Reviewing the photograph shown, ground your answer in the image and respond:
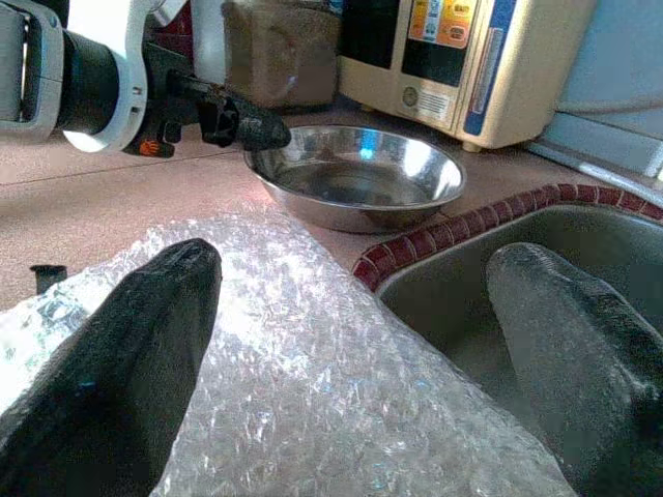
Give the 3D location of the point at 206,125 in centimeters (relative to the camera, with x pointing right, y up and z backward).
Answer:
(-7.6, 7.3, -25.5)

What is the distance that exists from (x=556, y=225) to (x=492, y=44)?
169mm

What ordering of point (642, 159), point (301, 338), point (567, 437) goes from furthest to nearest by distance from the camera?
1. point (642, 159)
2. point (301, 338)
3. point (567, 437)

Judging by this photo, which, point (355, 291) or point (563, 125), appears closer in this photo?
point (355, 291)

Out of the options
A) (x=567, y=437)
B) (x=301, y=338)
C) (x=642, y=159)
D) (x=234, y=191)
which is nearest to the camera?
(x=567, y=437)

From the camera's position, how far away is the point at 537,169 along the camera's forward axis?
0.40 m

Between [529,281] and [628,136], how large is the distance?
45.0 centimetres

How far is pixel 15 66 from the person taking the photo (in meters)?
0.17

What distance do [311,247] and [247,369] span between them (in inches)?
2.74

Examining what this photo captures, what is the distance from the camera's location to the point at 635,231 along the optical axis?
36.1 cm

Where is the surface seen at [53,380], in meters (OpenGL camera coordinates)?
(-0.037, -0.018, -0.055)

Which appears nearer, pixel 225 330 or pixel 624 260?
pixel 225 330

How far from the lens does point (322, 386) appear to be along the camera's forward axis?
0.417 ft

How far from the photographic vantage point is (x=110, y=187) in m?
0.30

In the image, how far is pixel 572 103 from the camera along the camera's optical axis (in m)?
0.45

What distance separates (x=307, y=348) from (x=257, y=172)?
0.547 ft

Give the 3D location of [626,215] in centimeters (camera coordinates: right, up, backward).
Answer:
(26.4, 2.5, -36.5)

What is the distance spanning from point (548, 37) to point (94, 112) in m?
0.36

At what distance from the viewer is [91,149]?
22.5 cm

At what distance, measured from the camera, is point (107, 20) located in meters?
0.21

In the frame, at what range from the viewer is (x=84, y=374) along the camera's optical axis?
2.20 inches

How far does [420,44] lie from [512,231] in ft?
0.66

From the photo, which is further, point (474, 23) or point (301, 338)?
point (474, 23)
